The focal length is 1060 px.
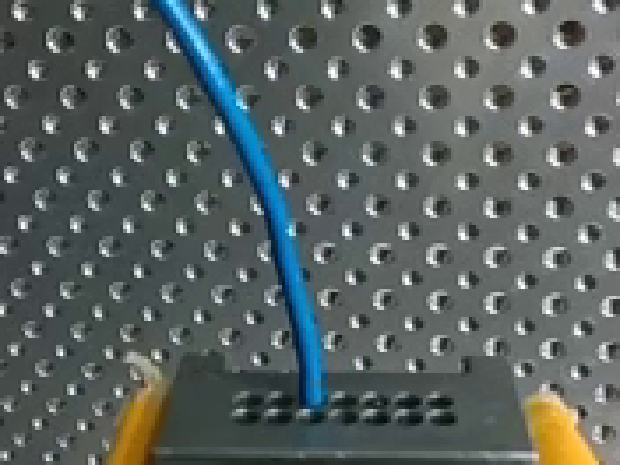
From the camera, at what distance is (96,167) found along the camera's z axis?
371 millimetres

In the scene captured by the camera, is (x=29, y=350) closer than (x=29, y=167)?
No

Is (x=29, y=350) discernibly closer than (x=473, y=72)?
No

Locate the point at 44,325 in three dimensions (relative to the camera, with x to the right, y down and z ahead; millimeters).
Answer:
(-104, 37, 416)

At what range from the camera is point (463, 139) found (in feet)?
1.118

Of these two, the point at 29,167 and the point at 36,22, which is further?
the point at 29,167

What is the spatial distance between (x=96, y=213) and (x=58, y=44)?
63 millimetres

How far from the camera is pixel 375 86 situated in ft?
1.111

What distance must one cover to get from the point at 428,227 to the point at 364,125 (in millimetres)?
44

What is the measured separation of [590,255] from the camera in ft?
1.168

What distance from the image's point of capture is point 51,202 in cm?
38.6

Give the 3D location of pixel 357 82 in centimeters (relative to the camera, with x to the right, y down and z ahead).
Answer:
(1.5, -4.7, 33.6)

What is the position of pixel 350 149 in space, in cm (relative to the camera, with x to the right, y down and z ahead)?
(1.3, -2.7, 35.0)

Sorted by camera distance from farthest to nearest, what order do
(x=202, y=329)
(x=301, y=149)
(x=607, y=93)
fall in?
(x=202, y=329)
(x=301, y=149)
(x=607, y=93)

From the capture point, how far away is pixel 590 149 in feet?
1.100

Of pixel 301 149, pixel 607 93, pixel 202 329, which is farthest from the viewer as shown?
pixel 202 329

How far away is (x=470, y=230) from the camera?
36.3 cm

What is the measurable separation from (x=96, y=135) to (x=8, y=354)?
0.377ft

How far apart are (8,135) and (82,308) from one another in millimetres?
75

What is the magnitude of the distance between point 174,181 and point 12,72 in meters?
0.064

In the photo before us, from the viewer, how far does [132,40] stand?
0.343 metres

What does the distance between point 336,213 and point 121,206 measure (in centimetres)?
7.7

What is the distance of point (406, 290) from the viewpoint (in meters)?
0.377
